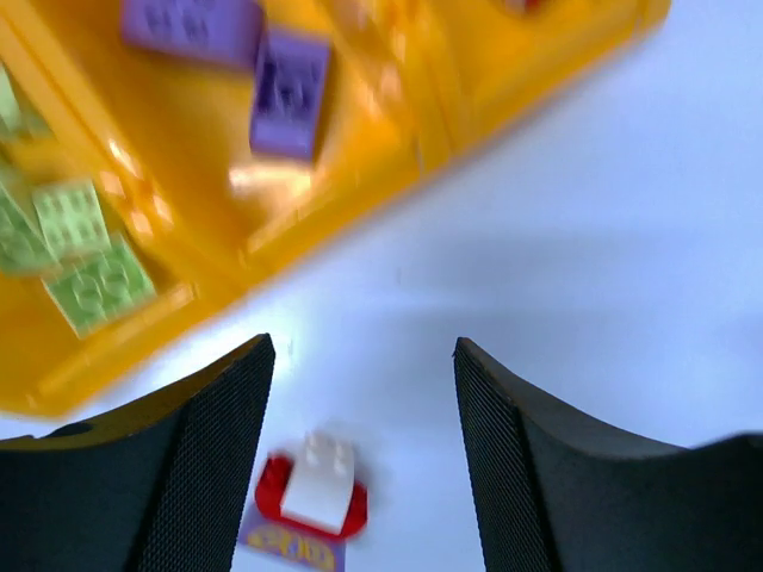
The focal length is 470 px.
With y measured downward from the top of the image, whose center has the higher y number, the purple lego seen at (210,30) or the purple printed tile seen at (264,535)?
The purple printed tile.

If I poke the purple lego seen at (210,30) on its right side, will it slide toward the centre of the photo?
No.

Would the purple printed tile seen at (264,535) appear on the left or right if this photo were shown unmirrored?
Left.

